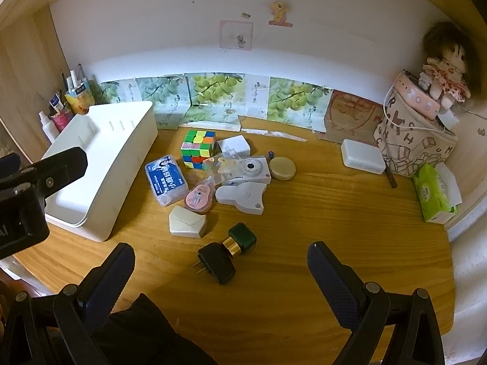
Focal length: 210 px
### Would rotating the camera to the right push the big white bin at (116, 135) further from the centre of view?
yes

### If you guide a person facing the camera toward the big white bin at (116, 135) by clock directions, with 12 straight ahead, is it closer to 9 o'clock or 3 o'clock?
3 o'clock

